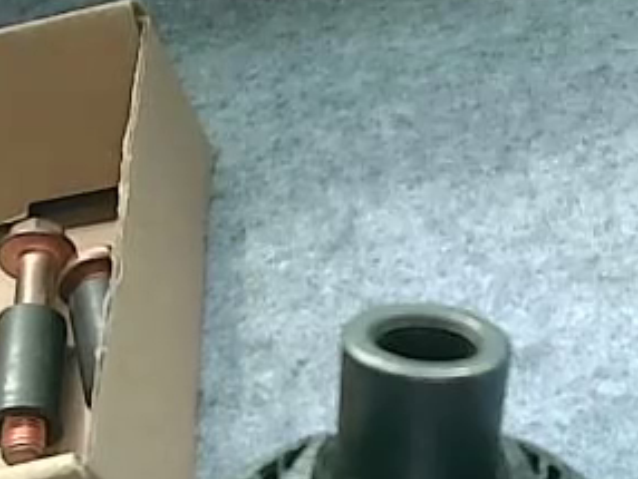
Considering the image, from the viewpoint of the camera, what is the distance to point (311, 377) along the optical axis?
250 mm

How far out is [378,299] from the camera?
261 millimetres

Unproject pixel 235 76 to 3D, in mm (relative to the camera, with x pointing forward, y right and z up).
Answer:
(350, -28, 55)

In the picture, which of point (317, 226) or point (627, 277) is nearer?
point (627, 277)

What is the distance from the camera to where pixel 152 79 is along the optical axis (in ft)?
0.916

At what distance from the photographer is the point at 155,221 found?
0.254 meters

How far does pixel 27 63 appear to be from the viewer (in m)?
0.296

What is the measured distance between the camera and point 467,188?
0.921ft

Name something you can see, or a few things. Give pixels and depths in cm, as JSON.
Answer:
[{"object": "black sleeve", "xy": [427, 404], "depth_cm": 10.2}]

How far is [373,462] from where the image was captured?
0.107 meters

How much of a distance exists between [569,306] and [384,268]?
0.171ft

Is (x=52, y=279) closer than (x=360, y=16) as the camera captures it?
Yes

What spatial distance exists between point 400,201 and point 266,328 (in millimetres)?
53

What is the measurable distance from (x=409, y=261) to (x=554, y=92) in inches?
2.99

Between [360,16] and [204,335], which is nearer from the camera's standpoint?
[204,335]

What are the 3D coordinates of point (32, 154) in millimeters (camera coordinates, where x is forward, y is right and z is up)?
(307, -81, 24)

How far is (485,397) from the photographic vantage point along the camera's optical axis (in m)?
0.104

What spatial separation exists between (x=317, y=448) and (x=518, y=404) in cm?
11.7
